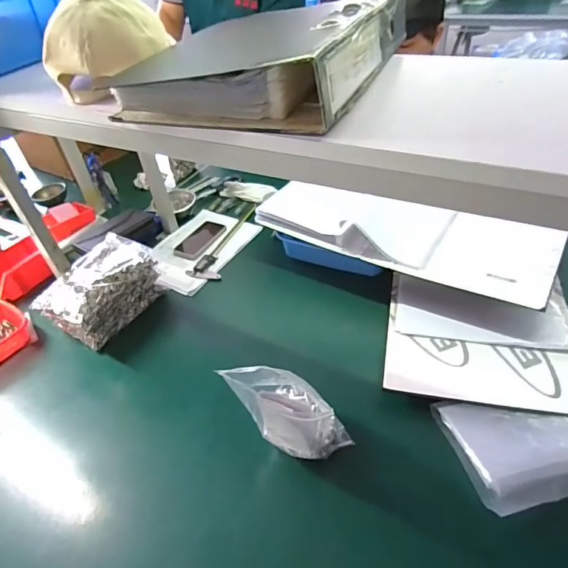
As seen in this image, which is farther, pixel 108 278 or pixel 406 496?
pixel 108 278

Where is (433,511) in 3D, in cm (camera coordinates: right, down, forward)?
(22.9, 35.1, 64.8)

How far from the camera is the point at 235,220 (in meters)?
1.218

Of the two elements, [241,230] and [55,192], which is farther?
[55,192]

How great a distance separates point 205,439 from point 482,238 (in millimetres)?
718

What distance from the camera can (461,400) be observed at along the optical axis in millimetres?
708

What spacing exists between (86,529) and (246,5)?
1.384 meters

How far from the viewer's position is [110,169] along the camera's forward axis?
136.4 centimetres

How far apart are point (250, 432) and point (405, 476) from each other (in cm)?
26.5

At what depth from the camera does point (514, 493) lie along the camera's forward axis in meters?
0.594

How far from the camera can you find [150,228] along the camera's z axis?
1.199m

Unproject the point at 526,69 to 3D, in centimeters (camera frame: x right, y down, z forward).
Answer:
(33.7, -29.9, 60.7)

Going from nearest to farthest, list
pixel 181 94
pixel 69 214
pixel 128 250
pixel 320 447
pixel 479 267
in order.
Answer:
pixel 181 94 < pixel 320 447 < pixel 479 267 < pixel 128 250 < pixel 69 214

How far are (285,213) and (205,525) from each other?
0.676m

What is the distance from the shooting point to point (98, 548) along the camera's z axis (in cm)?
59.4

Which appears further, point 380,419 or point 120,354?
point 120,354

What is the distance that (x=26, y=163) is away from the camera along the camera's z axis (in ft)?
5.789

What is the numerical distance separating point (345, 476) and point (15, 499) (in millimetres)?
537

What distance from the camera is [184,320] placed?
0.967m

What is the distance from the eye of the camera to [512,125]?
25.57 inches

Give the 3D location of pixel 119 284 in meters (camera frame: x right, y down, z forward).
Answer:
(-0.351, 0.002, 0.891)

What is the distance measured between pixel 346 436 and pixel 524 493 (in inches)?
10.14

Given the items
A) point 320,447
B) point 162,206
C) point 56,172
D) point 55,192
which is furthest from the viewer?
point 56,172
